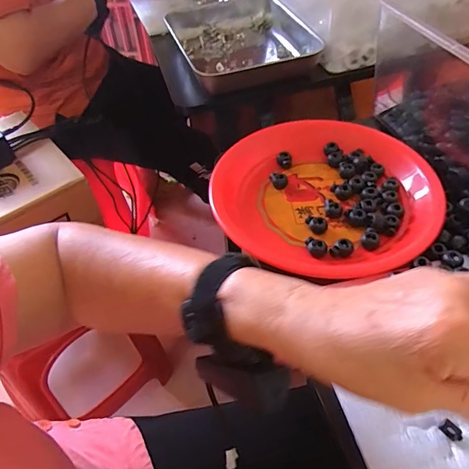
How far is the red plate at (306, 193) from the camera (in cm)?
44.8
